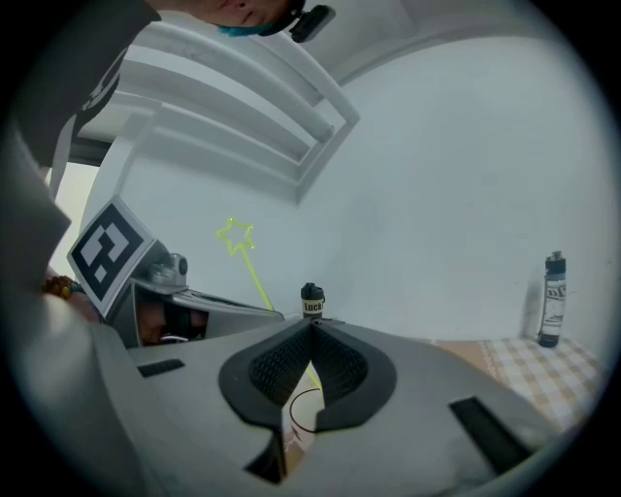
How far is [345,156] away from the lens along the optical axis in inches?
28.70

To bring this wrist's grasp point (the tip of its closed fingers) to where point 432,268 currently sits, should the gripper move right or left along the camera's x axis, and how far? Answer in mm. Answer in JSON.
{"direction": "right", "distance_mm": 428}

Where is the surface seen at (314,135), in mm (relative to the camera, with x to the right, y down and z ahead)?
(21, -720, 809)

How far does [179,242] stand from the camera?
1.553 feet

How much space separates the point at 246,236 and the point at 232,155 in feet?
1.524

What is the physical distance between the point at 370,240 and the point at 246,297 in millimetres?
626

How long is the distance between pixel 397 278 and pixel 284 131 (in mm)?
1059

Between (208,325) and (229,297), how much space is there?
606 millimetres

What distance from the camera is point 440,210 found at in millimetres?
417

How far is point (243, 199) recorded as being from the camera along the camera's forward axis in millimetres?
699

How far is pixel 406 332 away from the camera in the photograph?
17.58 inches

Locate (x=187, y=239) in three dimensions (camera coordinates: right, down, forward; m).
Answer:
(-0.513, -0.032, 0.500)

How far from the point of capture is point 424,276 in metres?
0.439

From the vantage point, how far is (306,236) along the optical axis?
2.865ft

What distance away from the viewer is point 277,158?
895 mm

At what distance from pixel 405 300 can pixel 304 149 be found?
111.7 cm

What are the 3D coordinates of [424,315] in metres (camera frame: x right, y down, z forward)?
(0.401, 0.246, 0.415)

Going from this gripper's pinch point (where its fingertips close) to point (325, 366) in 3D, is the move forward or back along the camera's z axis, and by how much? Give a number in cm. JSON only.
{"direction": "back", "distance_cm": 2.4}

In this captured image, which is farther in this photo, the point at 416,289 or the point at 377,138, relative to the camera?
the point at 377,138

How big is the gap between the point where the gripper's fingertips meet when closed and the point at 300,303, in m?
0.819

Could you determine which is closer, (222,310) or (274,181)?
(222,310)

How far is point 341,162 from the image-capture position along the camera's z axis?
29.42 inches

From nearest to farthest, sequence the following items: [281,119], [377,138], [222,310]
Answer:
[222,310] < [377,138] < [281,119]

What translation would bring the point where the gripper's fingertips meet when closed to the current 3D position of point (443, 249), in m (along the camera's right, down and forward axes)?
(0.462, -0.043, 0.295)

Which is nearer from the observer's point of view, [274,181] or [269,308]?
[269,308]

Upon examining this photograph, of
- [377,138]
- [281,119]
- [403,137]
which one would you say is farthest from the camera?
[281,119]

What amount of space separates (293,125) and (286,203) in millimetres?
522
